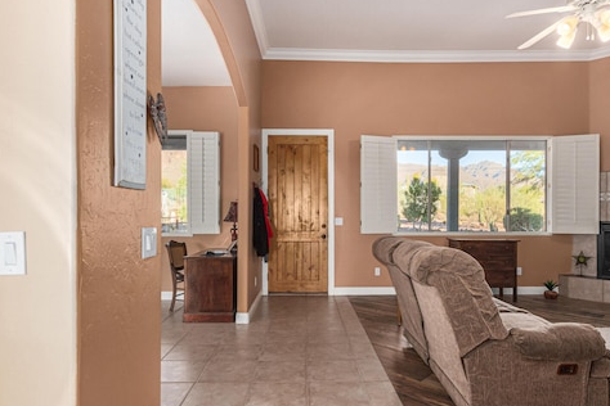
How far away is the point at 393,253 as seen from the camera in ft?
9.19

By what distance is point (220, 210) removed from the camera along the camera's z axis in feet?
19.4

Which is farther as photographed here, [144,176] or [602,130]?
[602,130]

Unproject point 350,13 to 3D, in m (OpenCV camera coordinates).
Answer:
(0.55, -2.29, 4.78)

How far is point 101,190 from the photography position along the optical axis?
50.9 inches

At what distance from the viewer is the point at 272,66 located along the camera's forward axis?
585 cm

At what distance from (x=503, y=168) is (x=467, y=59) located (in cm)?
172

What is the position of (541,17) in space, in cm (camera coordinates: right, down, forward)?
(293, -230, 491)

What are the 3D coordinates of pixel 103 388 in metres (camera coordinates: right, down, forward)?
(-0.68, 0.63, 1.29)

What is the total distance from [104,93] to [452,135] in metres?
5.40

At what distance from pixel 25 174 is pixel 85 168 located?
0.55 feet

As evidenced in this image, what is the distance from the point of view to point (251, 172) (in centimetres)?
482

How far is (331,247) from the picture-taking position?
574cm

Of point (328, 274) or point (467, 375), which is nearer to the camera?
point (467, 375)

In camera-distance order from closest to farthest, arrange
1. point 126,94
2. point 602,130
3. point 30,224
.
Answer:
point 30,224, point 126,94, point 602,130

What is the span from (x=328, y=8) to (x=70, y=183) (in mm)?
4262

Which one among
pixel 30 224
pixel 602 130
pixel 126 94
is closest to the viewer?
pixel 30 224

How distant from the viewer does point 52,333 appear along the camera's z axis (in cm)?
116

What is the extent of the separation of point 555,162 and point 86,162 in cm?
618

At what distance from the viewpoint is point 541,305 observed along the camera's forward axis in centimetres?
508

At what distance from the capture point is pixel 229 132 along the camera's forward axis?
6082mm

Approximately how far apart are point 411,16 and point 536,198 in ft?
10.7
